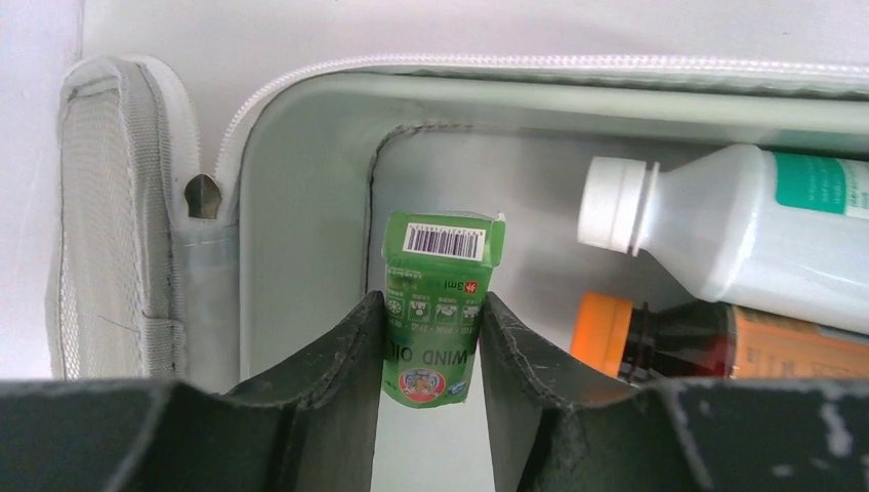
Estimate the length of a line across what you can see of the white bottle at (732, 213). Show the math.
True size: about 4.2 cm
Edge pixels: (720, 301), (743, 145)
Apparent size = sqrt((743 - 720)^2 + (301 - 145)^2) = 158 px
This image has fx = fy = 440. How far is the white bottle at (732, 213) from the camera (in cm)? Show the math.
Depth = focal length * true size / apparent size = 440 * 4.2 / 158 = 11.7 cm
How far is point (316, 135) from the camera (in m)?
0.148
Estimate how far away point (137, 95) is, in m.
0.126
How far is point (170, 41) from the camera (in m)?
0.231
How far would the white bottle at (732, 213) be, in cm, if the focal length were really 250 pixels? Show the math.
Depth = focal length * true size / apparent size = 250 * 4.2 / 158 = 6.6 cm
